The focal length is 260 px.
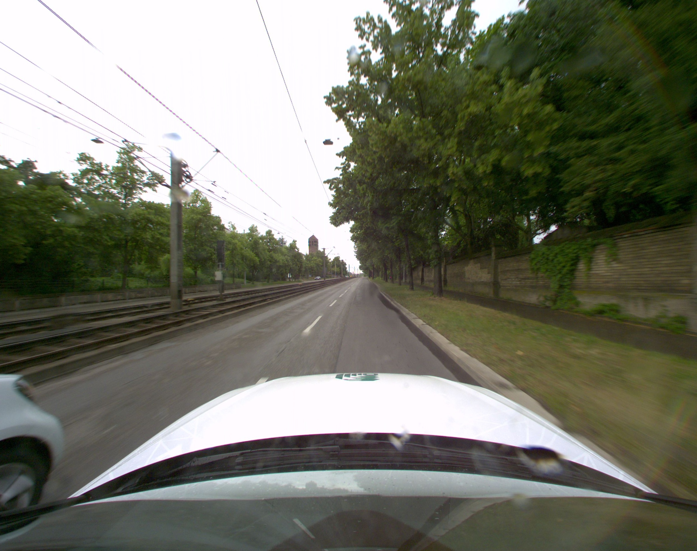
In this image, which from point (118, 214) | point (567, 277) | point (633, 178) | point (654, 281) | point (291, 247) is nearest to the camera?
point (633, 178)

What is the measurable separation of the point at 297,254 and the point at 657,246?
72.3 metres

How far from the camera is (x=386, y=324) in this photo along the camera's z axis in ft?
26.2

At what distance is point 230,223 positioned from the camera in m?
42.4

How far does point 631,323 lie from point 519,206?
989cm

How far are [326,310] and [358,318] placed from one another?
2.32m

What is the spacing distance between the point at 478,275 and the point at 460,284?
298 cm

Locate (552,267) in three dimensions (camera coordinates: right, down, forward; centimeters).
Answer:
(732, -22, 961)

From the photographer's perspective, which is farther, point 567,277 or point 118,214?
point 118,214

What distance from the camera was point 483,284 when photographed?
1572 cm

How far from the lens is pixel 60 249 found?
71.4ft

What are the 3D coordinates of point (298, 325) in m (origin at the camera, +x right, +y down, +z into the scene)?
(-1.70, 1.57, 8.13)

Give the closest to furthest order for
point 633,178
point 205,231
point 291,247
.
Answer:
point 633,178 → point 205,231 → point 291,247

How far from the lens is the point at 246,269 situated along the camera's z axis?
4145cm

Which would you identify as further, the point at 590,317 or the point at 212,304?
the point at 212,304

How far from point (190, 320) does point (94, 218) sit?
1795 cm

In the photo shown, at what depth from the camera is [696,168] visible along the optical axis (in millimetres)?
5327

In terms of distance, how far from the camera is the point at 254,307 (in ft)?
37.2

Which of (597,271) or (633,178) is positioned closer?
(633,178)

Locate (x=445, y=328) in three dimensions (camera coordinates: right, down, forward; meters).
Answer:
(2.24, 1.32, 6.38)

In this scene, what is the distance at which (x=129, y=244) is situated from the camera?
81.7ft

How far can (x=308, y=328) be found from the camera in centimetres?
754

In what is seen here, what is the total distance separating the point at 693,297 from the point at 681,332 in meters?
0.75
